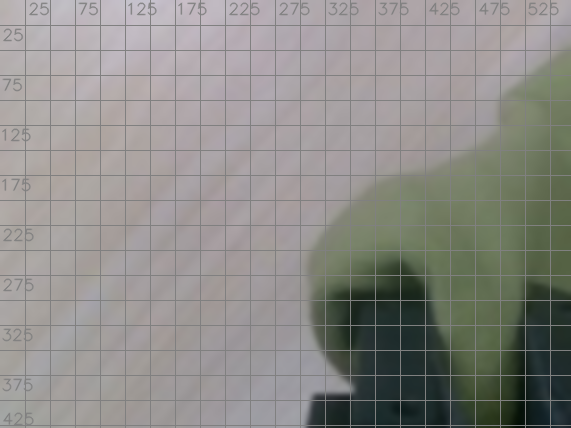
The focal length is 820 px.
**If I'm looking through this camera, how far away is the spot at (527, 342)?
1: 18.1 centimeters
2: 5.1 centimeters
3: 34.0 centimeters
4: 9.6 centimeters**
4

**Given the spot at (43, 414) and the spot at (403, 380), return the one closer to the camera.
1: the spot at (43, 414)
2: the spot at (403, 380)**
2

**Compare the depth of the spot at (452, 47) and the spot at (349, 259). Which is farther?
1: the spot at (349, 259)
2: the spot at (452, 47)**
2

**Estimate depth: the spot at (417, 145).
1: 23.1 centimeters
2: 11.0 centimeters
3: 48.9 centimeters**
1

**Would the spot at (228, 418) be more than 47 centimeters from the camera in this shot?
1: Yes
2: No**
2

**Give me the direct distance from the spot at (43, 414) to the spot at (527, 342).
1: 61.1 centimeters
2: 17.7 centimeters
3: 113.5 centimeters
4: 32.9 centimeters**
2

